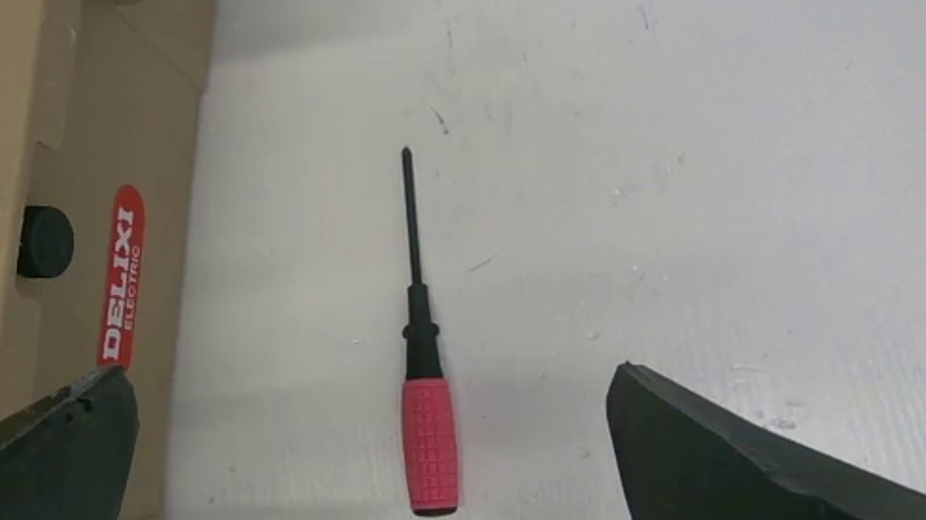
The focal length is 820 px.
Q: Suppose a detector swapped the horizontal pixel positions of the red label seen at (116, 280) and the screwdriver seen at (426, 437), with x growing rightward. Would the x-value it gives the red label seen at (116, 280) be too large or too small?
[A] too large
[B] too small
A: [A] too large
Q: If every pixel's y is replaced by the image height minus y, which side of the screwdriver seen at (426, 437) does the red label seen at (116, 280) land on, right or left?
[A] left
[B] right
A: [A] left
Q: Suppose you tipped the photo onto its side so its top edge faced right. Which of the screwdriver seen at (426, 437) or the red label seen at (116, 280) would sit nearer the right edge?
[A] the red label
[B] the screwdriver
A: [A] the red label
Q: If you read the image row by row starting at the top edge, which of the screwdriver seen at (426, 437) or the red label seen at (116, 280) comes up first?
[A] the screwdriver
[B] the red label
A: [B] the red label
